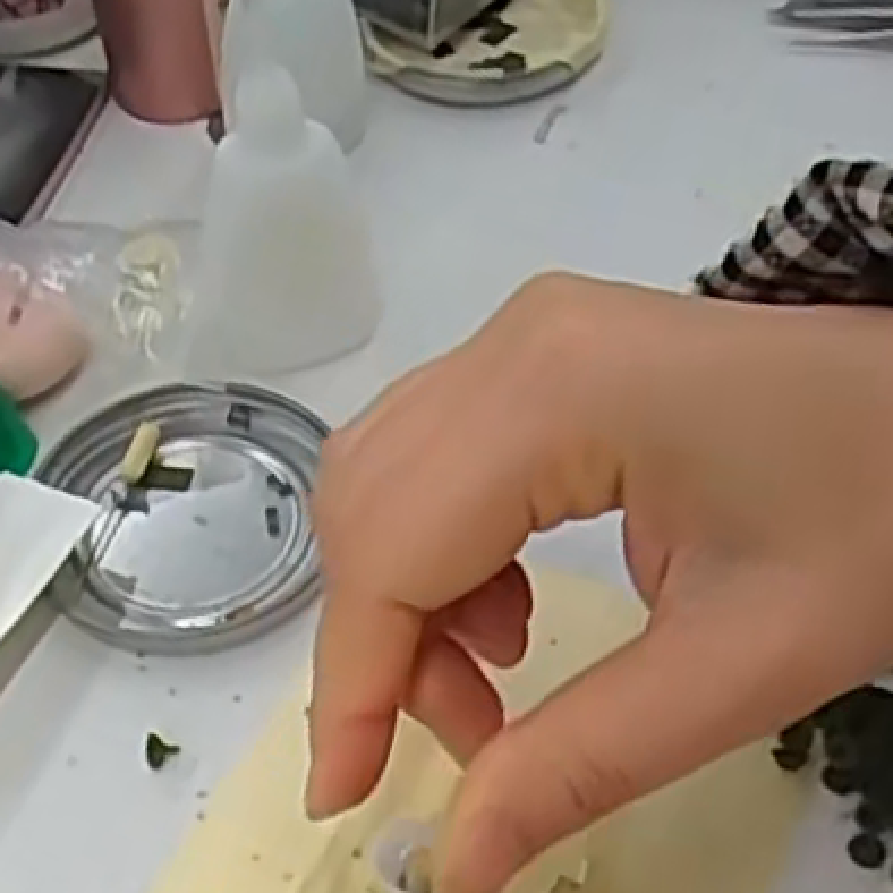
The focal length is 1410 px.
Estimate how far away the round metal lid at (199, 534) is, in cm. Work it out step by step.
Opposite edges: (37, 472), (316, 472)
Actual size ≈ 6.8 cm
Apparent size = 316 - 37 = 279 px
Distance = focal length * actual size / apparent size = 1410 * 6.8 / 279 = 34.4 cm
